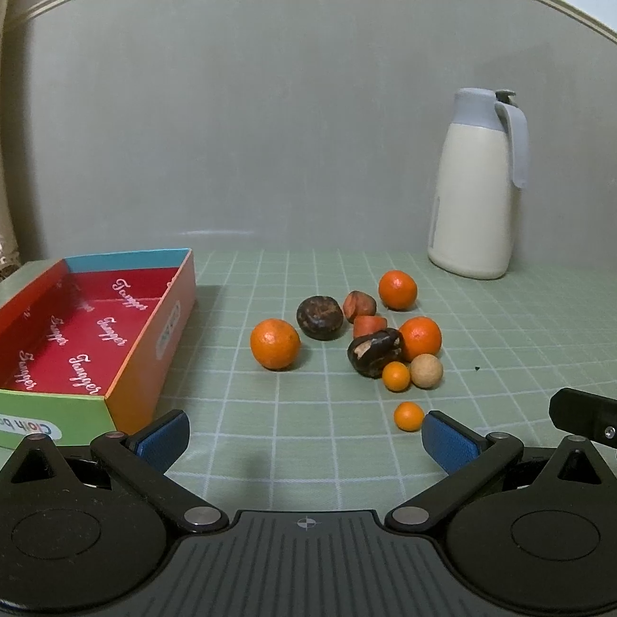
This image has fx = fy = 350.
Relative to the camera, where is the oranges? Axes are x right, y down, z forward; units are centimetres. (-2.3, 1.2, 25.7)
